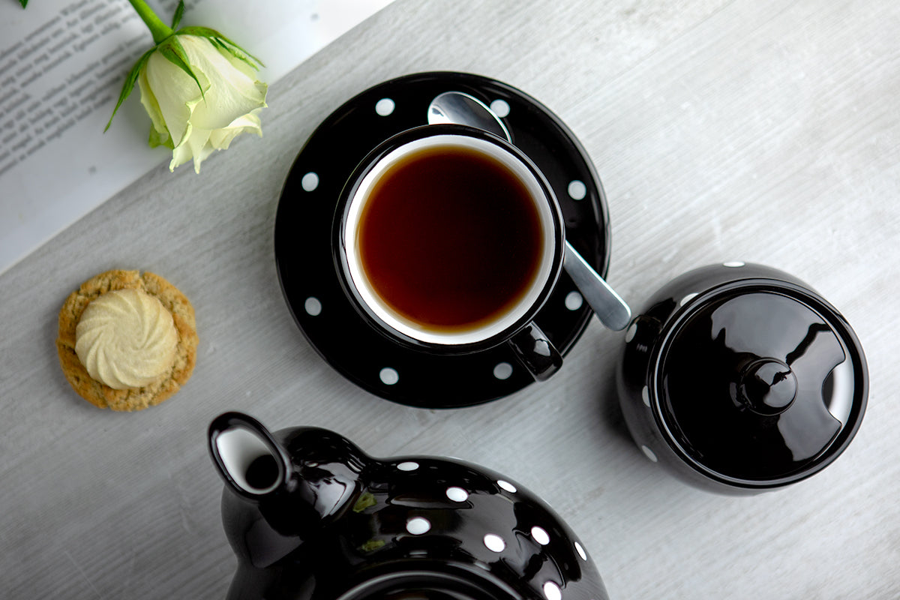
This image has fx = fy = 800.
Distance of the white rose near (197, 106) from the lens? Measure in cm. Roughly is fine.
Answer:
Maybe 35 cm.
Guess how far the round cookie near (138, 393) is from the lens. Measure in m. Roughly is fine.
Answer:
0.38 m from the camera.
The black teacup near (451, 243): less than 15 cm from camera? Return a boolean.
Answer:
False
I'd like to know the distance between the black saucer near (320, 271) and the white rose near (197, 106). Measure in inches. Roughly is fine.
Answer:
My estimate is 4 in.
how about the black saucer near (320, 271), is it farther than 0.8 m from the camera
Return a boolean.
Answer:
False
